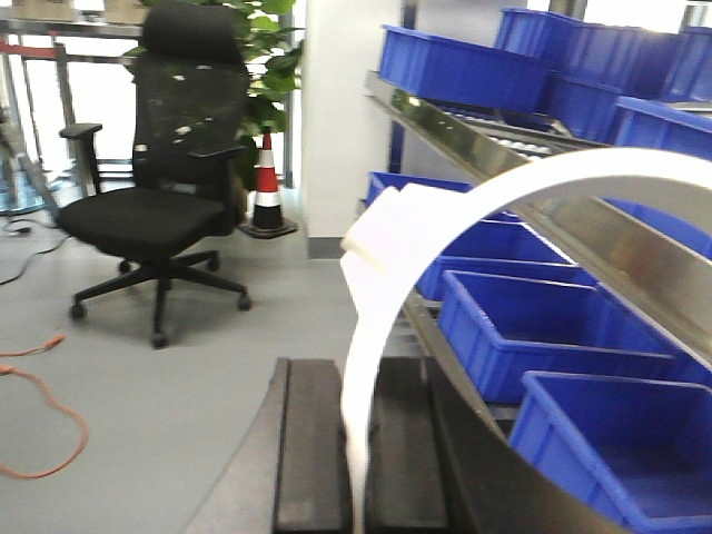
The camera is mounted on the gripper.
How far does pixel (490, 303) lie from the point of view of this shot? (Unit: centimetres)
152.8 cm.
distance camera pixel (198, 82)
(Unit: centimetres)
214.5 cm.
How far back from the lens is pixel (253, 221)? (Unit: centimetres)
292.7 cm.
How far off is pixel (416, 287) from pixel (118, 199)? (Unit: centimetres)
117.5 cm.
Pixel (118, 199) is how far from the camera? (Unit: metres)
2.075 m.
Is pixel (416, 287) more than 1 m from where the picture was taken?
Yep.
